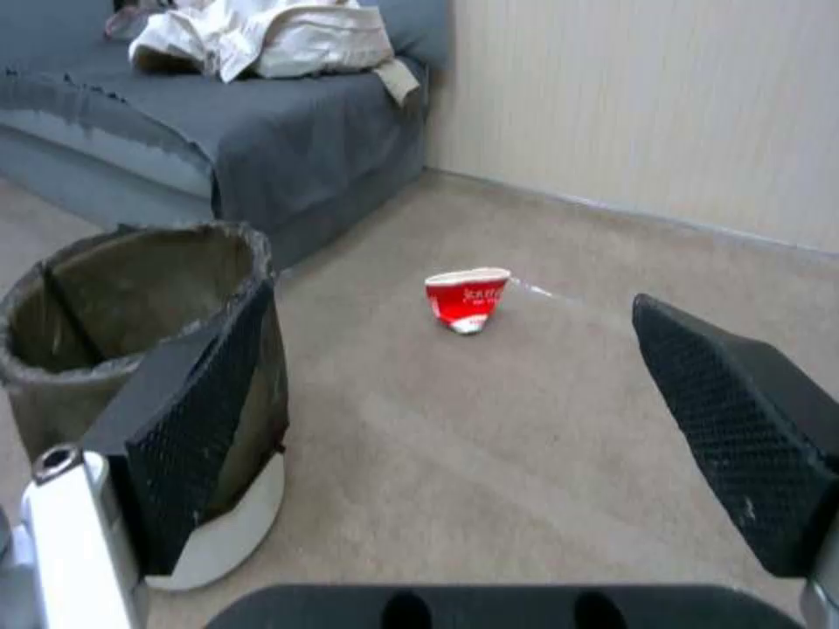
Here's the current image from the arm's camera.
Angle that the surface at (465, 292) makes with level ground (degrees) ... 82°
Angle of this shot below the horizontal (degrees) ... 31°
